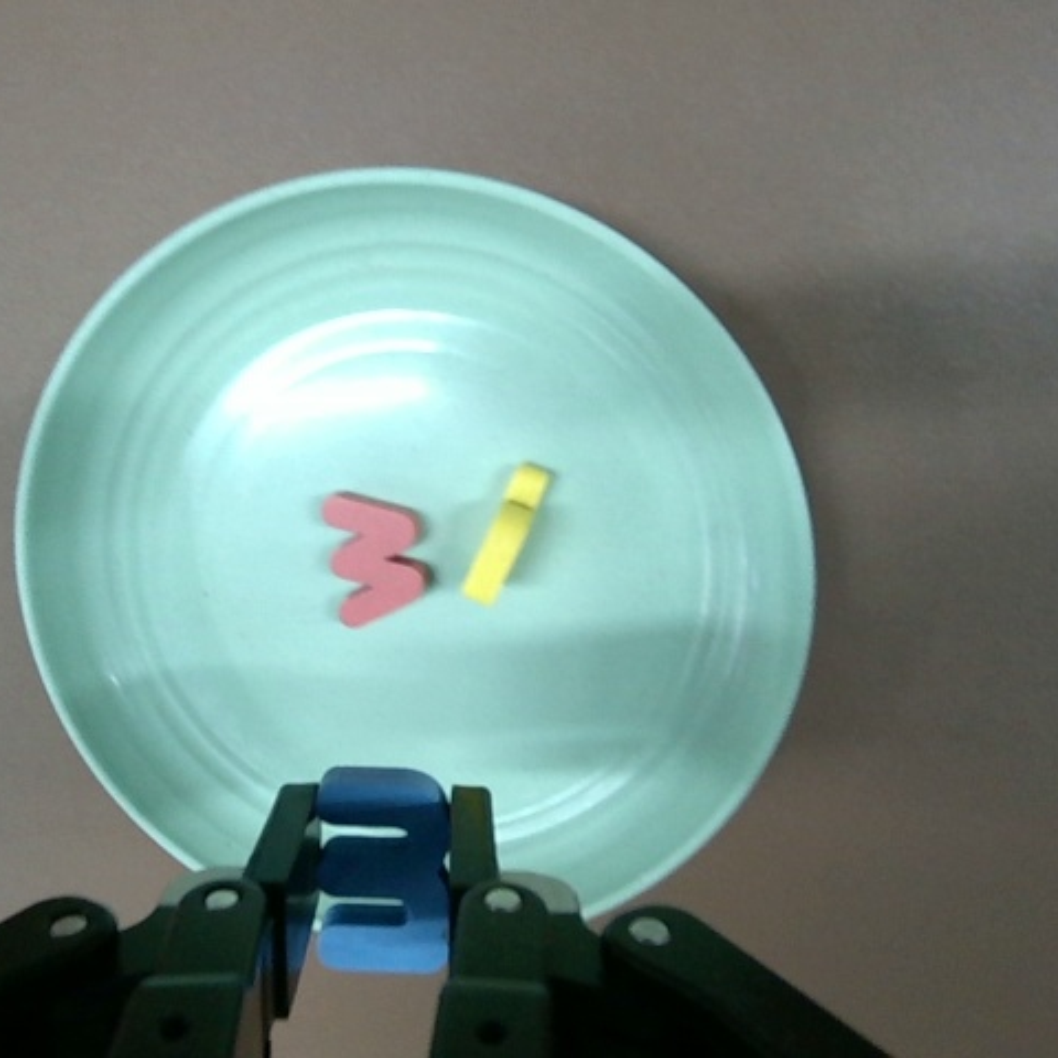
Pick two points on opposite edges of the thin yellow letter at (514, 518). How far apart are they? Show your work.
True span ≈ 3.8 cm
Edges: (476, 602), (538, 466)
Span in the image = √((538 - 476)² + (602 - 466)²) = 149 px
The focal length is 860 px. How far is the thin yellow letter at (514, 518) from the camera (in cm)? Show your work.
Distance from the camera = focal length × true span / span in the image = 860 × 3.8 / 149 = 21.9 cm
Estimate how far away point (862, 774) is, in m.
0.231
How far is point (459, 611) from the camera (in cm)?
23.2
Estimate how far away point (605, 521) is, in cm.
22.0
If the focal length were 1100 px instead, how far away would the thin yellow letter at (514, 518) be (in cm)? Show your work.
Distance from the camera = focal length × true span / span in the image = 1100 × 3.8 / 149 = 28.1 cm
